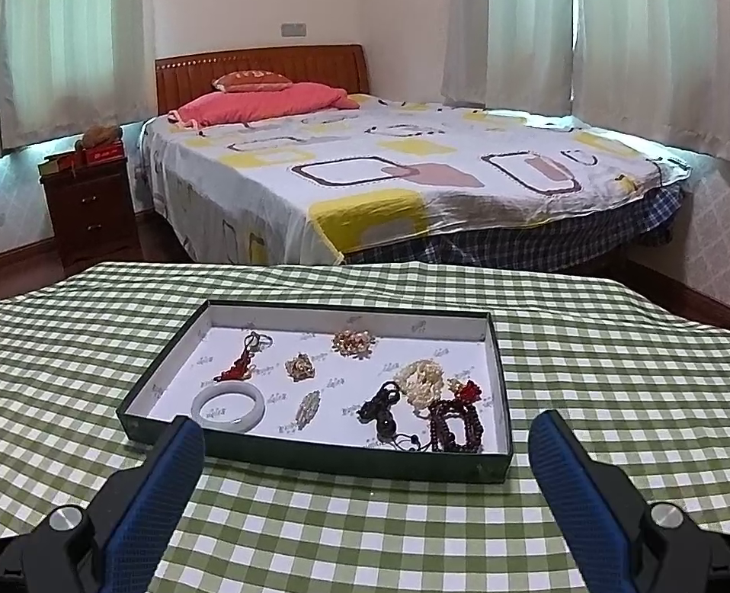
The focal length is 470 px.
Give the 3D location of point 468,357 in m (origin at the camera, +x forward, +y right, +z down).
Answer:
(0.481, 0.109, 0.064)

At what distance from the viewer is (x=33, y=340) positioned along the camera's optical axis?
1.709ft

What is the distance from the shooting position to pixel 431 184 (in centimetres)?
87.9

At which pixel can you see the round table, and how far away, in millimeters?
(379,576), 265 millimeters

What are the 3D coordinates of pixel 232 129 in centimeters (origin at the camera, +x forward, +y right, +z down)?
(186.8, -57.2, -72.1)

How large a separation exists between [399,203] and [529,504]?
579 millimetres

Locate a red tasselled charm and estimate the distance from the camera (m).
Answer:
(242, 360), 0.453 m

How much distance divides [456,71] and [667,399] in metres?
2.15

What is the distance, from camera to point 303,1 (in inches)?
99.76

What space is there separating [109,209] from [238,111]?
2.638ft

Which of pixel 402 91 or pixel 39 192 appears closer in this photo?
pixel 39 192

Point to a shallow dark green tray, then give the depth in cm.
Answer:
[133,412], 37.9 cm

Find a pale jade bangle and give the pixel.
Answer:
[228,406]

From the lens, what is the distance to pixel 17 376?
0.45 metres

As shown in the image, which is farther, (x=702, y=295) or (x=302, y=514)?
(x=702, y=295)

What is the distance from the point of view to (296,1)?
2.51m

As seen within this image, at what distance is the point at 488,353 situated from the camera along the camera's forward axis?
18.60 inches

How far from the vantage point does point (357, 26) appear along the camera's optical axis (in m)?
2.78

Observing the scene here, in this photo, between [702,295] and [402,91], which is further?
[402,91]

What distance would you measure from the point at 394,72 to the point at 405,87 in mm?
145

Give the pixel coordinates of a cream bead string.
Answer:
(421,382)

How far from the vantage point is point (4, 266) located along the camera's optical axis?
81.41 inches
